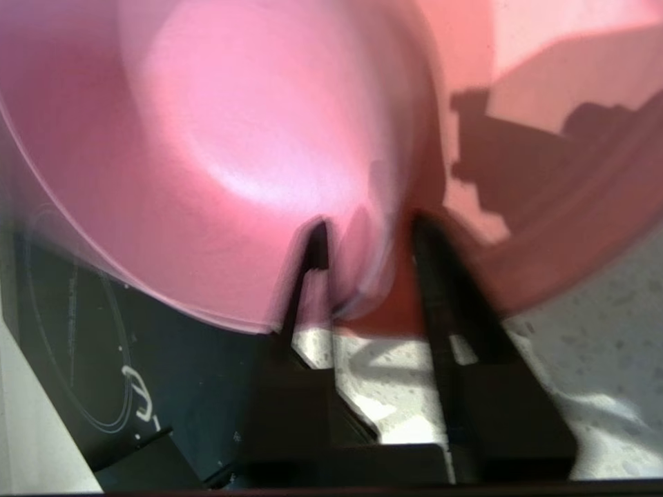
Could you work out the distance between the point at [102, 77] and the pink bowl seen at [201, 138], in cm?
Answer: The distance is about 4.3 cm.
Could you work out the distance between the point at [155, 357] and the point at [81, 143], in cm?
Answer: The distance is about 15.1 cm.
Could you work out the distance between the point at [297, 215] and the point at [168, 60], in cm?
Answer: The distance is about 7.7 cm.
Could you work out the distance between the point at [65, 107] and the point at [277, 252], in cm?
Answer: The distance is about 9.6 cm.
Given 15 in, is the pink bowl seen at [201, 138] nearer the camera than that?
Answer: Yes
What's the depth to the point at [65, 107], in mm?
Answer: Maybe 168 mm.
